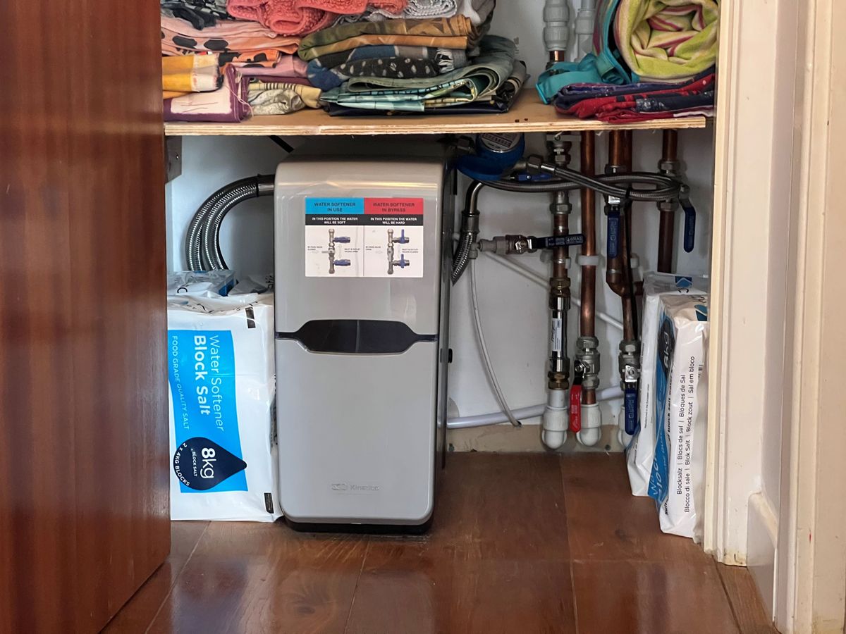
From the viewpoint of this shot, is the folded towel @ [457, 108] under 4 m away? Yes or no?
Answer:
yes
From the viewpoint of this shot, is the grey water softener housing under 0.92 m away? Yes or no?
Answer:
no
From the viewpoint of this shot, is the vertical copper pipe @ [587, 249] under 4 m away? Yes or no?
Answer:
yes
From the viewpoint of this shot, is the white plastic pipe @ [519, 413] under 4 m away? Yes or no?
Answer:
yes
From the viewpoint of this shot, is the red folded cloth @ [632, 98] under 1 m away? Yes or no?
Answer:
no
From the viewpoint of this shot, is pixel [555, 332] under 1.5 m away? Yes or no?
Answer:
no
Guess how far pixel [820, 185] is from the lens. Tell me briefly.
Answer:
Close to 1.72 m.
